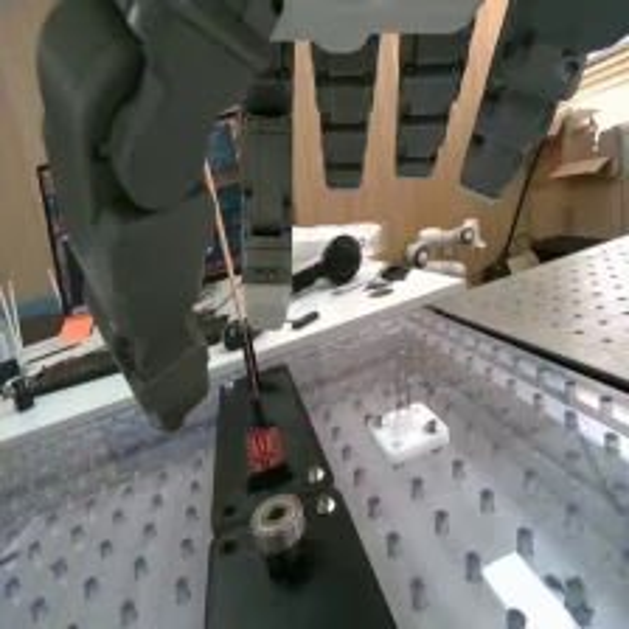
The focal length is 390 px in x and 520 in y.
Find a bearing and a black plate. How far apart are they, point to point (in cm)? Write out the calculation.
Bearing: pixel (279, 523), depth ≈ 16.3 cm
Black plate: pixel (318, 568), depth ≈ 16.0 cm
Offset in the image plane ≈ 2.1 cm
Depth offset = 16.3 − 16.0 = 0.3 cm
Straight-line distance = √(offset in the image plane² + depth offset²) = √(2.1² + 0.3²) = 2.1 cm
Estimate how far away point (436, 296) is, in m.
0.781
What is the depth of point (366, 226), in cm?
123.0
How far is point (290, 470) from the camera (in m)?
0.227
